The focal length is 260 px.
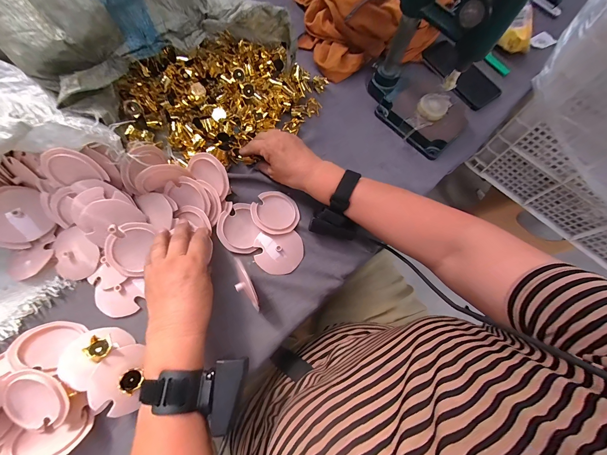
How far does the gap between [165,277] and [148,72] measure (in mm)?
367

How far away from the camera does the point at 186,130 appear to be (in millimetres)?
413

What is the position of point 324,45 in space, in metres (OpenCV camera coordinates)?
(0.041, -0.356, 0.508)

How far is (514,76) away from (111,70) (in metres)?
0.692

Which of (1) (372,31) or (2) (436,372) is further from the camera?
(1) (372,31)

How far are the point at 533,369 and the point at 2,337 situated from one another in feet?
1.962

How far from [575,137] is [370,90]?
0.395m

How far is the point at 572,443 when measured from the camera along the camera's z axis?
0.161 metres

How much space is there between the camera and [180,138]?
0.423 metres

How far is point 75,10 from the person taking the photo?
0.309m

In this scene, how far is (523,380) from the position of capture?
0.204m

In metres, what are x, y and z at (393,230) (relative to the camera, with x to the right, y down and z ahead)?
(0.119, 0.005, 0.342)

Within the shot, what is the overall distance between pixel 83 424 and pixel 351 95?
2.065 feet

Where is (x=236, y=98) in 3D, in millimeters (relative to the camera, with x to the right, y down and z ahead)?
(-116, -224, 452)

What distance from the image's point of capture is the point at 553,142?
20.57 inches

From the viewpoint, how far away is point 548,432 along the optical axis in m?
0.172

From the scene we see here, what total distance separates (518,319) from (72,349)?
0.497 m

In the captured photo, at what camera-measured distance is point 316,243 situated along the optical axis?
1.344 feet

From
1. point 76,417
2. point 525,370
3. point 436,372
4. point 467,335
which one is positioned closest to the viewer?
point 525,370

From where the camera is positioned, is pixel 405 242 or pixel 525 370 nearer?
pixel 525 370

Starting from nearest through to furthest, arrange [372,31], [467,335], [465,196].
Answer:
[467,335]
[372,31]
[465,196]

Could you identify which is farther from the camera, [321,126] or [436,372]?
[321,126]

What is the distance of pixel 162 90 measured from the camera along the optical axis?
441 mm
